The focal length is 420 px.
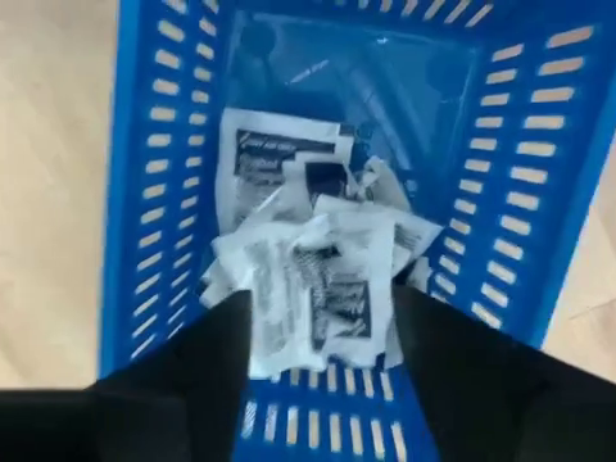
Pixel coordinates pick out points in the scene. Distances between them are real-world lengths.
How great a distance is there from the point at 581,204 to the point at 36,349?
0.655ft

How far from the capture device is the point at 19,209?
15.5cm

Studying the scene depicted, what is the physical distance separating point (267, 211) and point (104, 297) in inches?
1.99

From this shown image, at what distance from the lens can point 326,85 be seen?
0.475 feet

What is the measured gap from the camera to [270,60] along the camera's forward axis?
5.61 inches

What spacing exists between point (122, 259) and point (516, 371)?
3.49 inches

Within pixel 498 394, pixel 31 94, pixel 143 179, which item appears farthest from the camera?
pixel 31 94

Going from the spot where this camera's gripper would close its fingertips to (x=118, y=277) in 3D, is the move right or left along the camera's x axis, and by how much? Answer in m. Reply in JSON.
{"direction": "left", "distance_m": 0.052}

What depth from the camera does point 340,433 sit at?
0.135 metres

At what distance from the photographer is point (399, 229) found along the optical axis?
13.1 cm

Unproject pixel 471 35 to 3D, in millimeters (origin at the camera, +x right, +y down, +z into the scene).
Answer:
(53, -64, 139)

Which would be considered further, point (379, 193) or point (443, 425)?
point (379, 193)

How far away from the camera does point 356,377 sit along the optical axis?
15.9cm

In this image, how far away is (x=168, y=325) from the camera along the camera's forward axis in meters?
0.142

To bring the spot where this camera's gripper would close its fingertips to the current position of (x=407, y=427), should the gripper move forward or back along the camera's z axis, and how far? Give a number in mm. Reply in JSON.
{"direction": "forward", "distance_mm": 32}

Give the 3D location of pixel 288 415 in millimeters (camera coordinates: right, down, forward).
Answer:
(-7, 61, 138)

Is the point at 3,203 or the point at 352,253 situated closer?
the point at 352,253

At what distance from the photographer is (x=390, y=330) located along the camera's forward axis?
0.471ft

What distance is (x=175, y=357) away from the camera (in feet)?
0.217

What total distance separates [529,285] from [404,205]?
0.051 metres

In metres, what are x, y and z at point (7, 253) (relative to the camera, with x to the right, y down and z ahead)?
(-0.121, 0.009, 0.158)

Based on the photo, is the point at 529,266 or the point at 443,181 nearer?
the point at 529,266

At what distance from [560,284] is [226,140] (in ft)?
0.350

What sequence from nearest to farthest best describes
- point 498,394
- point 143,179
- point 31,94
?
point 498,394 < point 143,179 < point 31,94

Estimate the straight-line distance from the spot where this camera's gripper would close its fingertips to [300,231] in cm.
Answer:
2.2

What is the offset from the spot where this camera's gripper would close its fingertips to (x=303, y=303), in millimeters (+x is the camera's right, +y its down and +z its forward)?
(-5, 2, 11)
